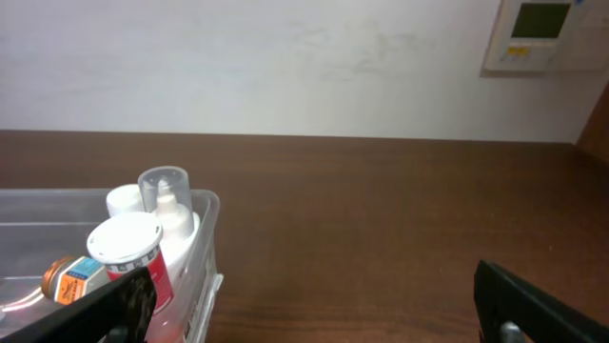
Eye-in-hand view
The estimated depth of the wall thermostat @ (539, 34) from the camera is 0.52 meters.
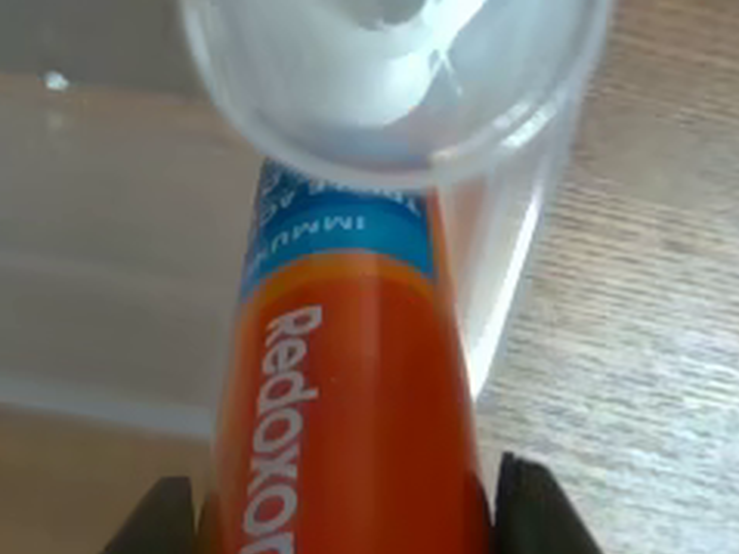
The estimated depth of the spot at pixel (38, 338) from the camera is 0.26 meters.
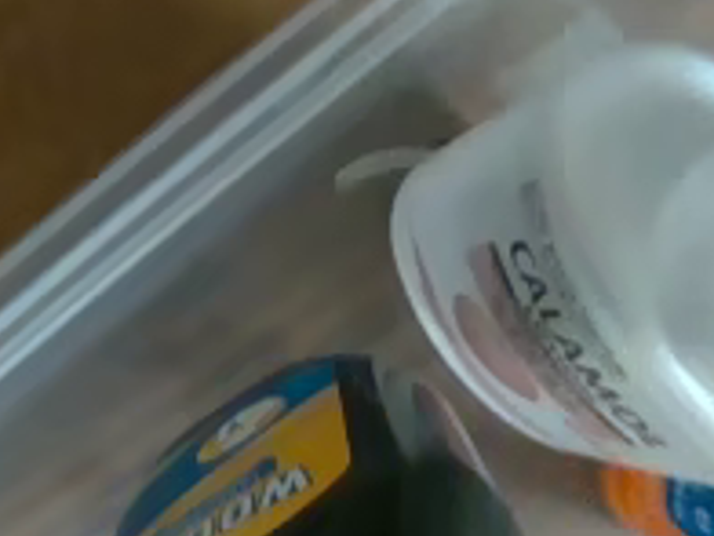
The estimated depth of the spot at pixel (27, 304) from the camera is 0.22 meters.
